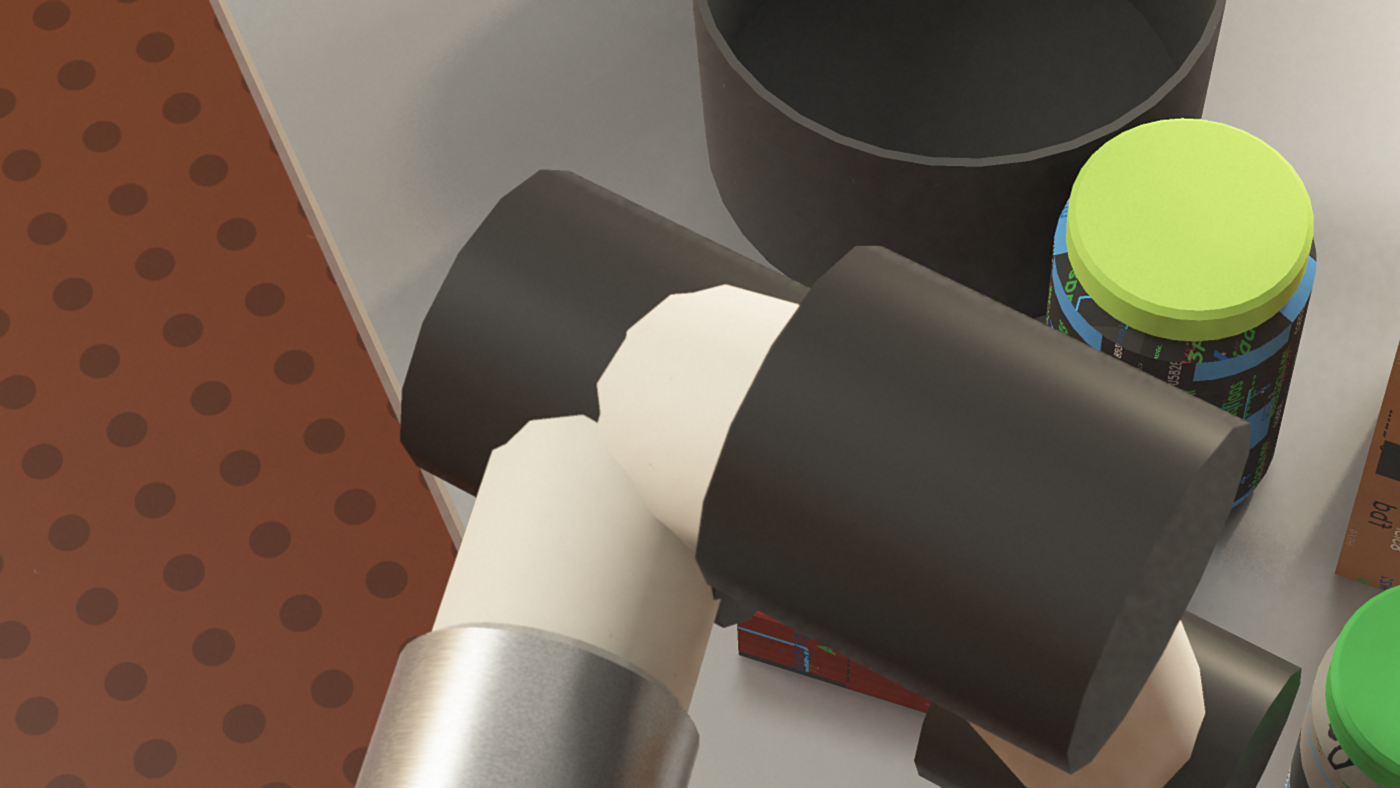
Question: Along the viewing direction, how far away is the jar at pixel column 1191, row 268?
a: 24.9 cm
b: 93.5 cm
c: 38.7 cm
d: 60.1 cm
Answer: b: 93.5 cm

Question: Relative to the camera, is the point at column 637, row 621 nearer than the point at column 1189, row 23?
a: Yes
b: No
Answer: a: Yes

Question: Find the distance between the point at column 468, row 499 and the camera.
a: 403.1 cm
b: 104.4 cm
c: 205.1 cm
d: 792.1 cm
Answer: b: 104.4 cm

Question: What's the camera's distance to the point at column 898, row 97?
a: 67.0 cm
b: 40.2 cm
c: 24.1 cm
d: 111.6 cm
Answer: d: 111.6 cm

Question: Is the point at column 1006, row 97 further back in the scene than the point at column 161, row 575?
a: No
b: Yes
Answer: a: No

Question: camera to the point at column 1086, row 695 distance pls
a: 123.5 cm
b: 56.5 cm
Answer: b: 56.5 cm

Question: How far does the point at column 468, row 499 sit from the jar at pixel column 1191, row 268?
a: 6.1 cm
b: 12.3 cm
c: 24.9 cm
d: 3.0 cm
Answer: c: 24.9 cm

